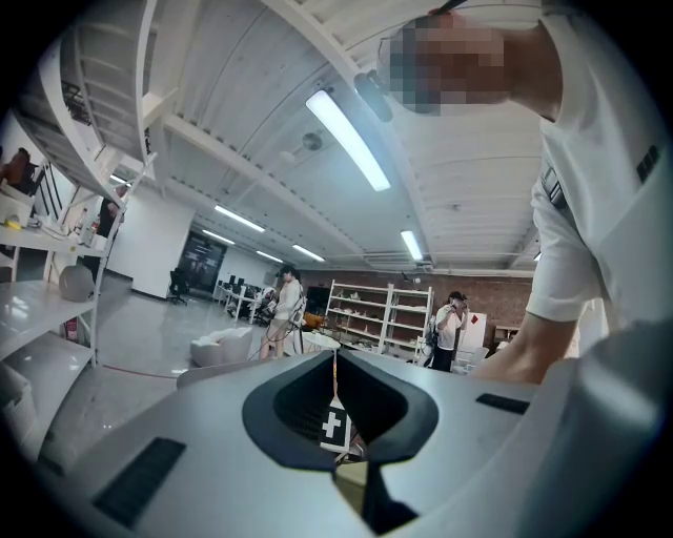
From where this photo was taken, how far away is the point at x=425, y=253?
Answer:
366.0 cm
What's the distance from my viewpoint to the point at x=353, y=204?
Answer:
280.3 cm
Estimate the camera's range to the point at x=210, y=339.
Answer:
179.3 cm
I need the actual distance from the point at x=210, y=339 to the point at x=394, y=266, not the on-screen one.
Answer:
458.9 cm
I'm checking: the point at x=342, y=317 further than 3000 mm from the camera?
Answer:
Yes
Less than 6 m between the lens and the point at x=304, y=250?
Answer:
Yes
